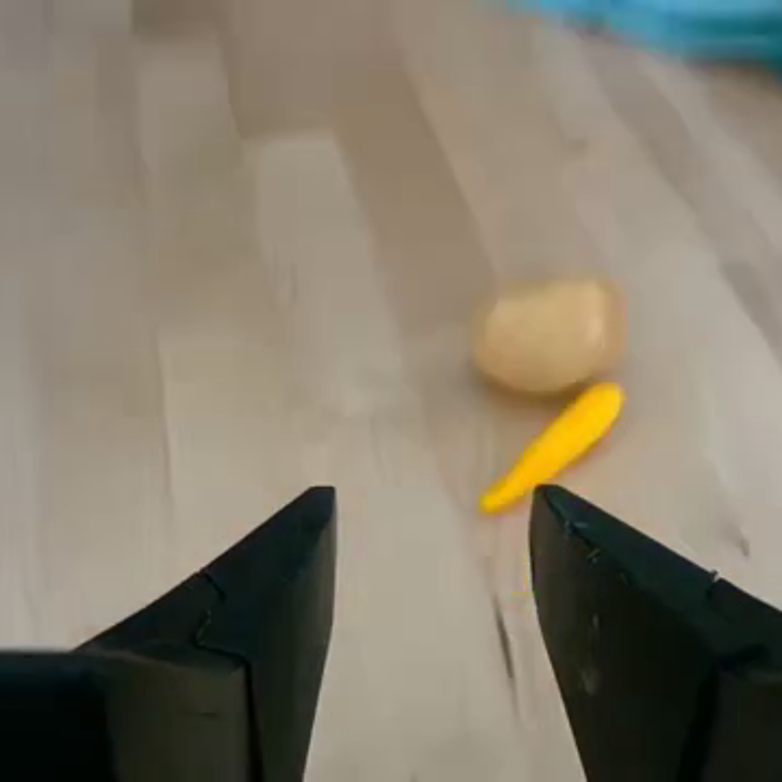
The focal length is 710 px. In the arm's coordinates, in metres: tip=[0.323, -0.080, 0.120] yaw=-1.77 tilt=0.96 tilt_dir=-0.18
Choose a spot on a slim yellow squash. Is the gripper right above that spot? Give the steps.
Slim yellow squash: pixel (576, 431)
Going straight down, the gripper lands at: (418, 699)
Gap right in the image ≈ 0.057 m
Gap up in the image ≈ 0.083 m
Image right, in the arm's axes = (cos(yaw), sin(yaw)) = (cos(-1.77), sin(-1.77)) = (-0.198, -0.980)
Image up, in the arm's axes = (-sin(yaw), cos(yaw)) = (0.980, -0.198)
Move = gap right · image right + gap up · image up = 0.057 · (-0.198, -0.980) + 0.083 · (0.980, -0.198) = (0.070, -0.072) m
Goal = tip + move = (0.323, -0.080) + (0.070, -0.072) = (0.393, -0.152) m
Length of the move = √(0.070² + (-0.072)²) = 0.100 m
Lined up (within 0.02 m)? 0.100 ≥ 0.02, so no
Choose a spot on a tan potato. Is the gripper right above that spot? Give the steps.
Tan potato: pixel (548, 335)
Going straight down, the gripper lands at: (418, 699)
Gap right in the image ≈ 0.047 m
Gap up in the image ≈ 0.110 m
Image right, in the arm's axes = (cos(yaw), sin(yaw)) = (cos(-1.77), sin(-1.77)) = (-0.198, -0.980)
Image up, in the arm's axes = (-sin(yaw), cos(yaw)) = (0.980, -0.198)
Move = gap right · image right + gap up · image up = 0.047 · (-0.198, -0.980) + 0.110 · (0.980, -0.198) = (0.098, -0.068) m
Goal = tip + move = (0.323, -0.080) + (0.098, -0.068) = (0.421, -0.148) m
Length of the move = √(0.098² + (-0.068)²) = 0.119 m
Lined up (within 0.02 m)? 0.119 ≥ 0.02, so no
